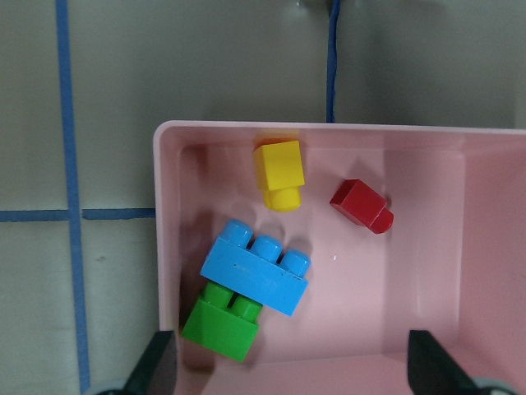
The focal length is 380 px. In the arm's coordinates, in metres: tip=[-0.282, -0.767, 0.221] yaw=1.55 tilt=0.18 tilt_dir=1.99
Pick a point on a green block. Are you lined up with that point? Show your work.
Green block: at (222, 324)
Spot straight below the gripper: (247, 256)
Error right in the image ≈ -0.024 m
Error up in the image ≈ -0.062 m
Image right, in the arm's axes = (cos(yaw), sin(yaw)) = (cos(1.55), sin(1.55)) = (0.021, 1.000)
Image up, in the arm's axes = (-sin(yaw), cos(yaw)) = (-1.000, 0.021)
Move = error right × image right + error up × image up = -0.024 × (0.021, 1.000) + (-0.062) × (-1.000, 0.021) = (0.061, -0.025) m
Goal = tip + move = (-0.282, -0.767) + (0.061, -0.025) = (-0.221, -0.792) m
Length of the move = √(0.061² + (-0.025)²) = 0.066 m
Lined up (within 0.02 m)? 0.066 ≥ 0.02, so no
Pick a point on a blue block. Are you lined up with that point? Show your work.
Blue block: at (252, 271)
Spot straight below the gripper: (247, 256)
Error right in the image ≈ 0.005 m
Error up in the image ≈ -0.015 m
Image right, in the arm's axes = (cos(yaw), sin(yaw)) = (cos(1.55), sin(1.55)) = (0.021, 1.000)
Image up, in the arm's axes = (-sin(yaw), cos(yaw)) = (-1.000, 0.021)
Move = error right × image right + error up × image up = 0.005 × (0.021, 1.000) + (-0.015) × (-1.000, 0.021) = (0.015, 0.005) m
Goal = tip + move = (-0.282, -0.767) + (0.015, 0.005) = (-0.267, -0.762) m
Length of the move = √(0.015² + 0.005²) = 0.016 m
Lined up (within 0.02 m)? 0.016 < 0.02, so yes
